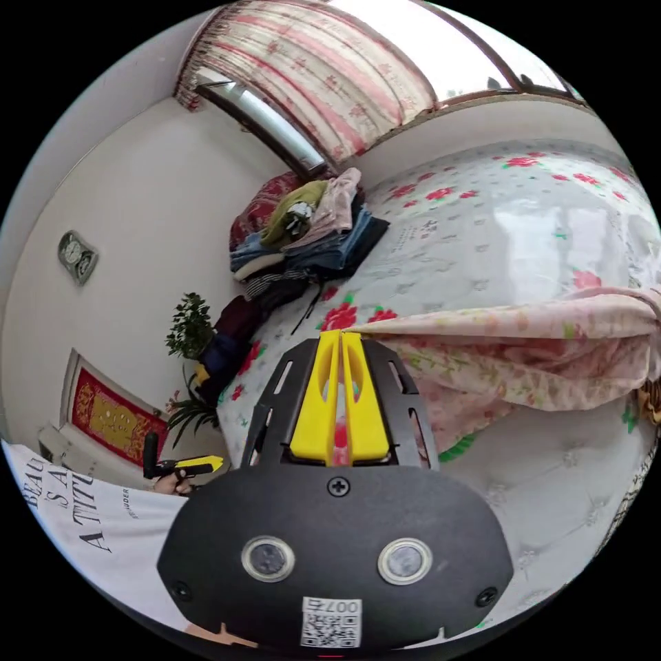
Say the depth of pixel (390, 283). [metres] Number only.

0.704

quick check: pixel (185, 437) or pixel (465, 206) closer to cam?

pixel (465, 206)

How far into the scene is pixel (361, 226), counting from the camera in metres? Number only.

0.900

